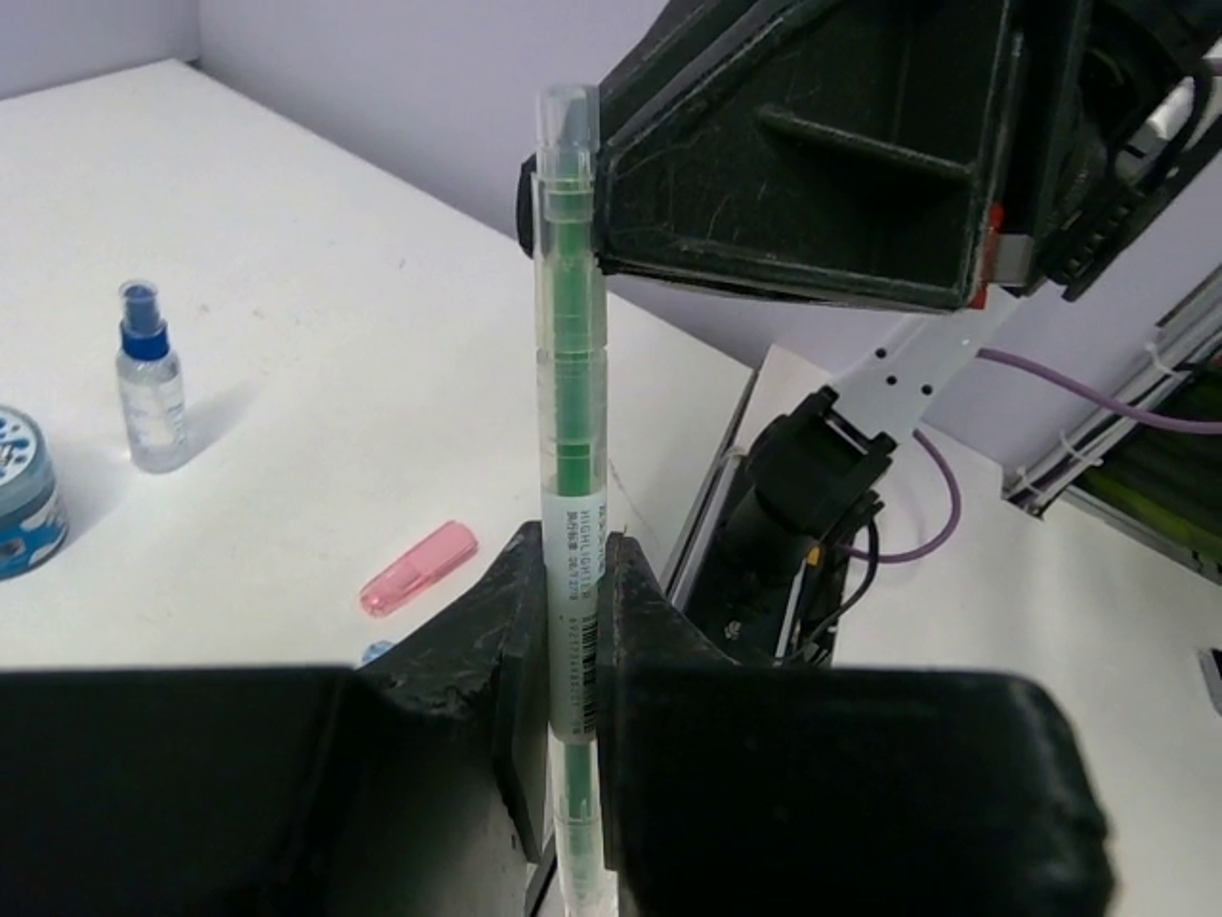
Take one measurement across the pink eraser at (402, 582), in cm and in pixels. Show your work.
True span ≈ 8.4 cm
Edge pixels: (365, 610), (470, 531)
Span in the image = sqrt((470 - 365)^2 + (610 - 531)^2) = 131 px
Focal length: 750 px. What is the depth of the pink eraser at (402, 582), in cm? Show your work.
Depth = focal length * true span / span in the image = 750 * 8.4 / 131 = 48.1 cm
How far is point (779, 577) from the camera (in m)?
0.539
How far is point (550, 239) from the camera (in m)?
0.095
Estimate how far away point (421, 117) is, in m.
0.769
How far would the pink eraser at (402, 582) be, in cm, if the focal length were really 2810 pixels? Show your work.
Depth = focal length * true span / span in the image = 2810 * 8.4 / 131 = 180.2 cm
